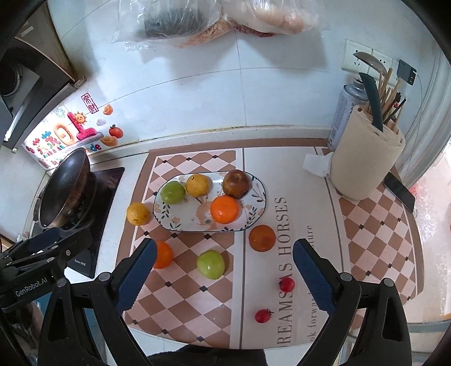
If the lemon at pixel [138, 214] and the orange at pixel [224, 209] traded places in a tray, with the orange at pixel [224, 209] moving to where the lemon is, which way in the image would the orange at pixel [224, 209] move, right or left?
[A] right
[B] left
B
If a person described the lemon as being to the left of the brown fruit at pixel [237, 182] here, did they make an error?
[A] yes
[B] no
B
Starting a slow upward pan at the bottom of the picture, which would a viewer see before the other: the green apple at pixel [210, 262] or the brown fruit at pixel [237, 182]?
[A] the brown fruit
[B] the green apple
B
